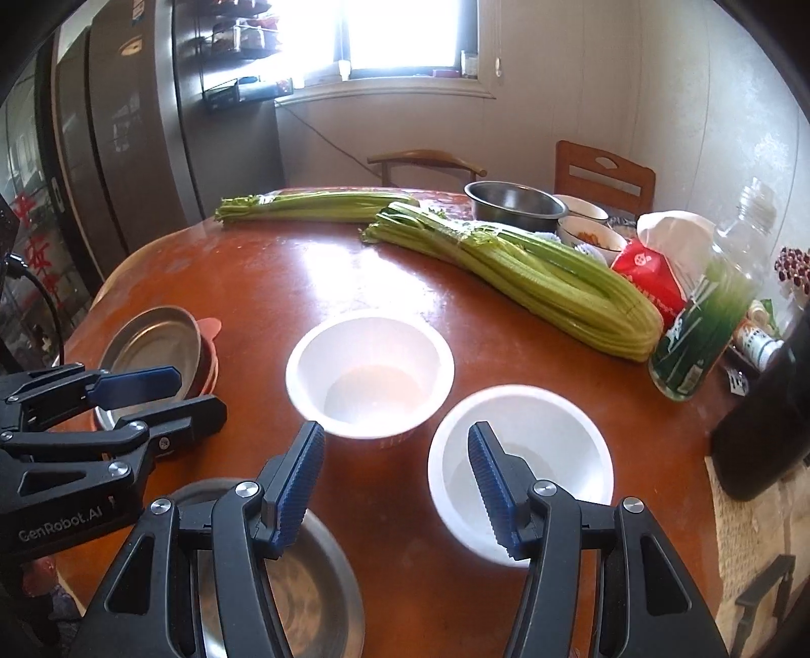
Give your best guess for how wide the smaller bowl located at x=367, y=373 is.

0.108 meters.

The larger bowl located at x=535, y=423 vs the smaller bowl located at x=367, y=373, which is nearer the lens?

The larger bowl.

